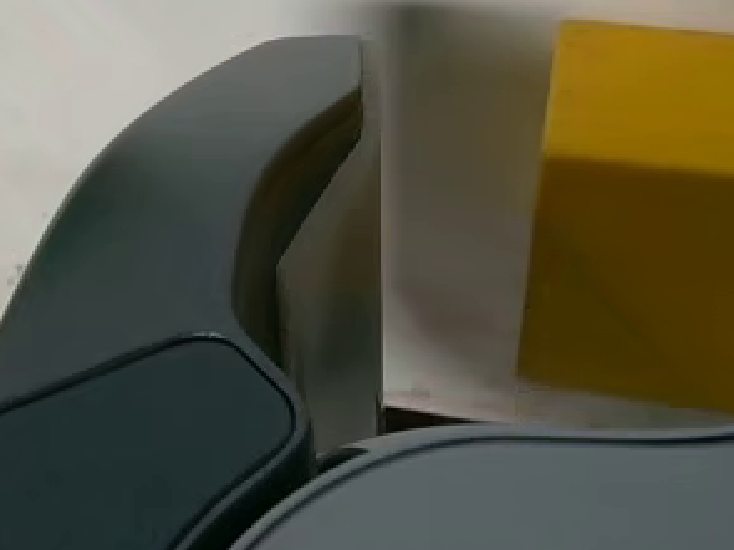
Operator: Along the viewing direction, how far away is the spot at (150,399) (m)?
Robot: ~0.073 metres
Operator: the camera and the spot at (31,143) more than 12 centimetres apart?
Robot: yes
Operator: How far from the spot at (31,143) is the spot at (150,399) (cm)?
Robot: ~13.2 centimetres
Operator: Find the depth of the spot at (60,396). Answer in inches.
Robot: ~2.9 inches
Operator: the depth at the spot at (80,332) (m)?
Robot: ~0.078 metres
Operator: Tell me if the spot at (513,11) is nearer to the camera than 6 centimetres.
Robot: no
